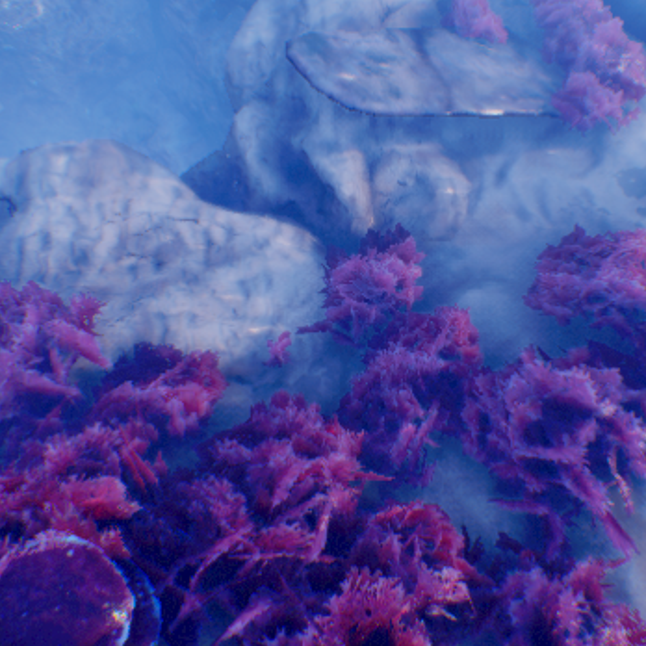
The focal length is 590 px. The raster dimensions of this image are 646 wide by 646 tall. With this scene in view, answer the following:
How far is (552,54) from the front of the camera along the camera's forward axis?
8529mm

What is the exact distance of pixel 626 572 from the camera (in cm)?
465

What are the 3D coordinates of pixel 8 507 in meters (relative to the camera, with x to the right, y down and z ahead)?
(-1.99, 1.16, 4.13)

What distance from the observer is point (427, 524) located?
15.4 ft

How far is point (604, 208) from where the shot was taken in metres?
7.17

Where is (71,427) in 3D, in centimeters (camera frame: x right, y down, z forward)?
(-220, 90, 562)

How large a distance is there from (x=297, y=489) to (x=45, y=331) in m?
3.02

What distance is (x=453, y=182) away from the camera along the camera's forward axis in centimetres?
793

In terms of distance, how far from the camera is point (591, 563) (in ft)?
15.5

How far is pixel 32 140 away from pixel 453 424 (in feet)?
44.9

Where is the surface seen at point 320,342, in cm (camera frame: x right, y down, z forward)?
(0, 20, 688)

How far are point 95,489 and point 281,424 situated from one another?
5.47 ft

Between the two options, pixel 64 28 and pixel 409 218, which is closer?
pixel 409 218

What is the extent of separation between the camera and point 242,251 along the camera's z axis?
768cm

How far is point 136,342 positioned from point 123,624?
127 inches

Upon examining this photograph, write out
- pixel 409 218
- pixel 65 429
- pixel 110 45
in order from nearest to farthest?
pixel 65 429 → pixel 409 218 → pixel 110 45

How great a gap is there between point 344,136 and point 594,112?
346cm

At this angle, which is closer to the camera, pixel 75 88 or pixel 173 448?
pixel 173 448

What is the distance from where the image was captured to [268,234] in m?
7.82

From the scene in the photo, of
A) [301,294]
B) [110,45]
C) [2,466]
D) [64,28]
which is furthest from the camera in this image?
[110,45]

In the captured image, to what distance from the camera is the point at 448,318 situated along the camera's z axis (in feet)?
19.6

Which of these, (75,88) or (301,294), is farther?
(75,88)

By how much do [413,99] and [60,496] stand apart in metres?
5.63
